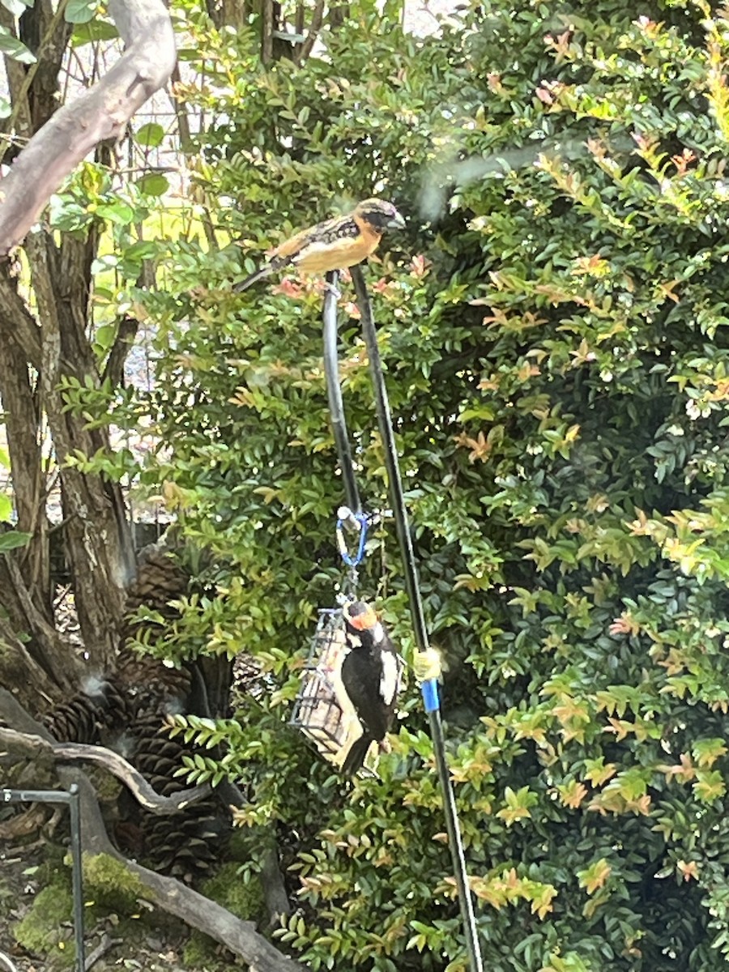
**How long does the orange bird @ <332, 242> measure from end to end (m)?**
Approximately 0.16 m

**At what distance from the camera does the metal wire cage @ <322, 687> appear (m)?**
Approximately 1.44 m

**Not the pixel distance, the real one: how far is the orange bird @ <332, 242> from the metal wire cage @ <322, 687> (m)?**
Approximately 0.41 m

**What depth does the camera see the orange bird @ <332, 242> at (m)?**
Approximately 1.35 m

